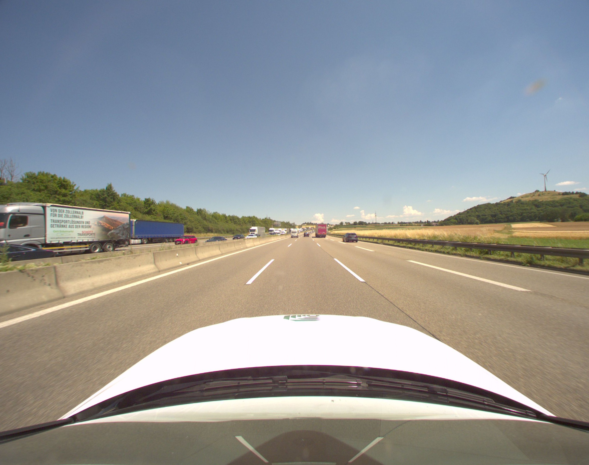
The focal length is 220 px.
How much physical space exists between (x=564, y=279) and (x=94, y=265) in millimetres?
14063

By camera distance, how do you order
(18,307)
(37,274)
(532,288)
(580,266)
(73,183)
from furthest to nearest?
(73,183), (580,266), (532,288), (37,274), (18,307)

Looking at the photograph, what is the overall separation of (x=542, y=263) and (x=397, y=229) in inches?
1170

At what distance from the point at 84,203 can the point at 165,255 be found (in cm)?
5335

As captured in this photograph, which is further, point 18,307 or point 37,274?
point 37,274

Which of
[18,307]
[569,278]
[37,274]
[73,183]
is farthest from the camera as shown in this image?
[73,183]

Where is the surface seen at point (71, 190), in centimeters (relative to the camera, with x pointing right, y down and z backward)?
(-4055, -724, -3931)

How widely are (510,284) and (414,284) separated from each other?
259cm

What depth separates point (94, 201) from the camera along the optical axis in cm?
4693

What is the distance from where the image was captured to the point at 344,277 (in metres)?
7.40

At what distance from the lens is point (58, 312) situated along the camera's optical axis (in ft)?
14.2

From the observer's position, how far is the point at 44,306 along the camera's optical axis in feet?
15.5

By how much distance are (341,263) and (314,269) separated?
6.90ft

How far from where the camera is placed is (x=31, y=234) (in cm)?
1474

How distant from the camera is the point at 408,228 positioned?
3439cm

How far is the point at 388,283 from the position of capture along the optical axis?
6382mm

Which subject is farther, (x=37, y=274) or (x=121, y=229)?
(x=121, y=229)

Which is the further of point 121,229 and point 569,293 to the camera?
point 121,229

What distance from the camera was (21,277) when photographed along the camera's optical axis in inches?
185

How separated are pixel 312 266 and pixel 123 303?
261 inches

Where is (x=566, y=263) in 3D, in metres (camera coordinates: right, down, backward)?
(10.52, 1.26, -8.66)

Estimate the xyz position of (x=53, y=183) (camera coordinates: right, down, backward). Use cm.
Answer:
(-4226, -818, -3795)

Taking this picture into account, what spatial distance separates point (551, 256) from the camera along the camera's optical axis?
9.55m
